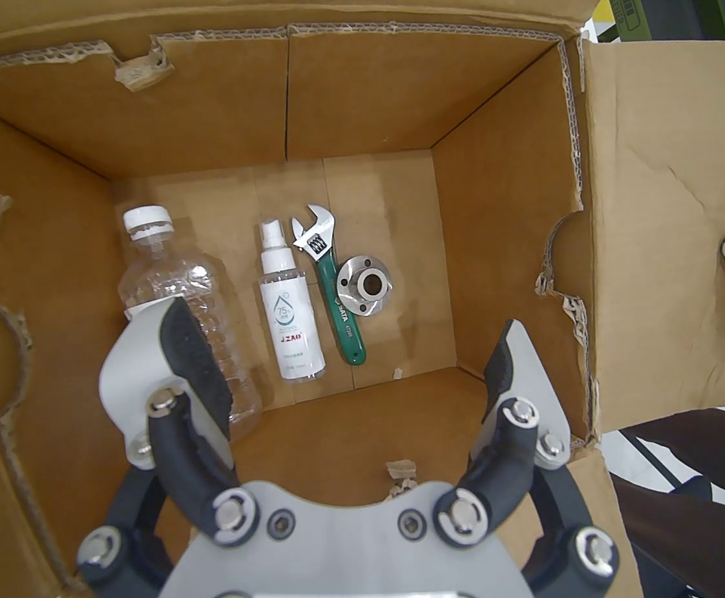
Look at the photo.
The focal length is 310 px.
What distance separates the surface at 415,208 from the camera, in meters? 0.308 meters
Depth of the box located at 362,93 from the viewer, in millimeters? 193 millimeters
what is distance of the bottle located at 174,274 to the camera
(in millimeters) 217 millimeters
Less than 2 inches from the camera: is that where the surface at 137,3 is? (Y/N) N
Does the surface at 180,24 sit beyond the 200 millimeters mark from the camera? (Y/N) N
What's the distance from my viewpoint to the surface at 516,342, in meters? 0.109 meters
